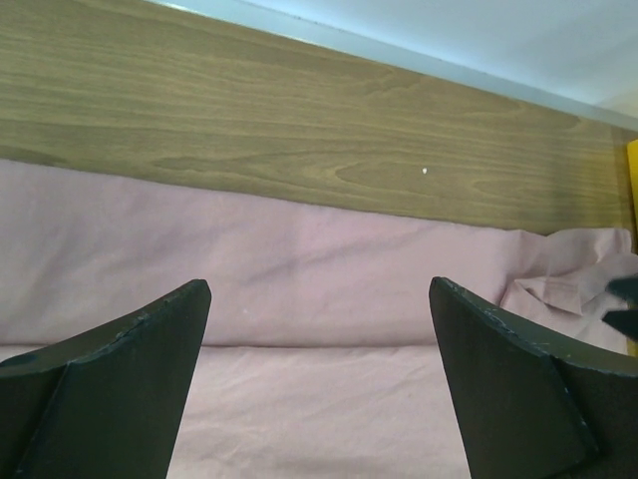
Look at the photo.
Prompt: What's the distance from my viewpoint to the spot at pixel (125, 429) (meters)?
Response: 0.086 meters from the camera.

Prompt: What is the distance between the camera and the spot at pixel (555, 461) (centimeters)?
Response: 7.2 centimeters or so.

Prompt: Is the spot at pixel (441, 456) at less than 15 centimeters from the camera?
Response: no

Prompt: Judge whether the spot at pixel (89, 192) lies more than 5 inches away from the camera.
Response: yes

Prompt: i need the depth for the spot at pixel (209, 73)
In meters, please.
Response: Close to 0.279 meters.

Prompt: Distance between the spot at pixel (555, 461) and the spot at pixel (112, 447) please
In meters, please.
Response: ~0.090 meters

